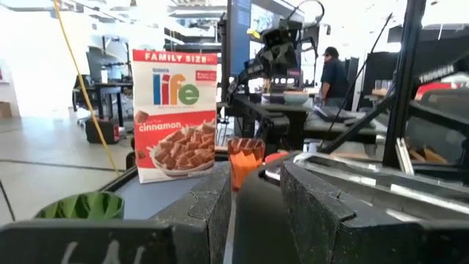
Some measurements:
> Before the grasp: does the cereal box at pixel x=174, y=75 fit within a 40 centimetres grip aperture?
yes
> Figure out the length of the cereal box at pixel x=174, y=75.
Best guess, 30.8 centimetres.
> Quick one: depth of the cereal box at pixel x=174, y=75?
The depth is 54.8 centimetres.
